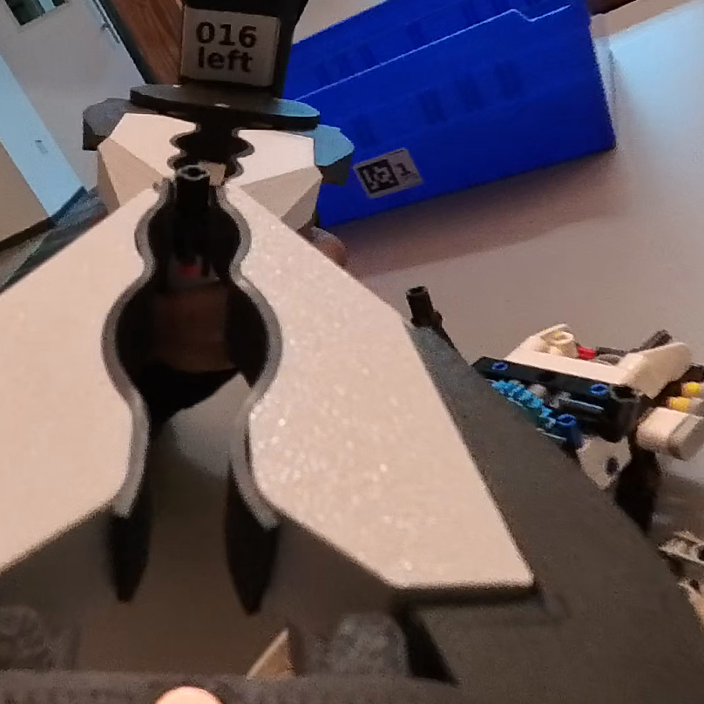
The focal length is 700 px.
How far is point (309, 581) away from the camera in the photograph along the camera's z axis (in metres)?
0.075

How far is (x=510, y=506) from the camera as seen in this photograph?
3.11 inches

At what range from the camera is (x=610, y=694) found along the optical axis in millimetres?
67

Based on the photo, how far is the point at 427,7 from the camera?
591 millimetres

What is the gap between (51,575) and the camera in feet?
0.214

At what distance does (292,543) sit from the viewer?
2.87 inches

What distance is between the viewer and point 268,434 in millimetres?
80

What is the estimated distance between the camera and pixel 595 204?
0.409 meters
